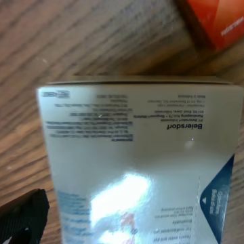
1. What is the lateral distance, with direction, from the gripper tips to the box near [137, 169] (mm)? No need to be exact. Answer in JSON. Count right as positive.
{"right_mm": -5}
2. Along the gripper frame's vertical axis, how far is the box near [137, 169] from where the gripper points (mm)? No need to be exact. Answer in JSON. Positive means up.
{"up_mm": 14}
